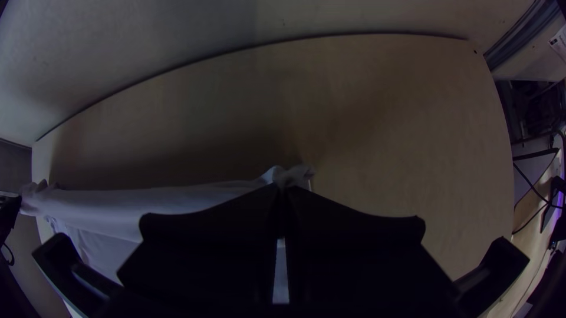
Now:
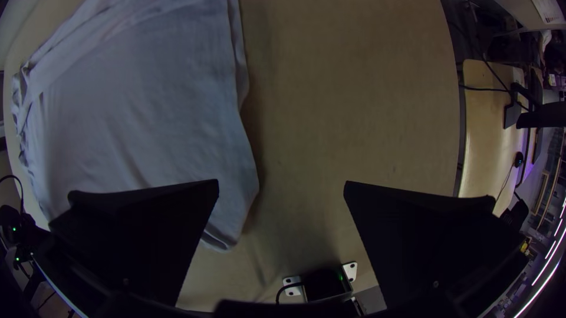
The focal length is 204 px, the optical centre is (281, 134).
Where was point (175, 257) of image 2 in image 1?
on the gripper
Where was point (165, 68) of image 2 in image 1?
out of view
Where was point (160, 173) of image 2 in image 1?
out of view
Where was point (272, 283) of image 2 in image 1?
out of view
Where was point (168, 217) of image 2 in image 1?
on the gripper
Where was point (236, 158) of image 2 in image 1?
out of view
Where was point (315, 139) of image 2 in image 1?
out of view
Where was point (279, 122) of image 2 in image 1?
out of view
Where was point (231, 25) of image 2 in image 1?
out of view
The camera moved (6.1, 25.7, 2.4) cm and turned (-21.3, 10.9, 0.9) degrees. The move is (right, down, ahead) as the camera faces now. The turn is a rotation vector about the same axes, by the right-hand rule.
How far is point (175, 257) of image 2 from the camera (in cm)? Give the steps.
Match in image 1: it moves with the camera, so can't triangulate
Estimated depth ≈ 6.3 cm
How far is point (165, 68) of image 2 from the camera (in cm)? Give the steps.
Match in image 1: out of view, so can't triangulate
Estimated depth ≈ 18.1 cm
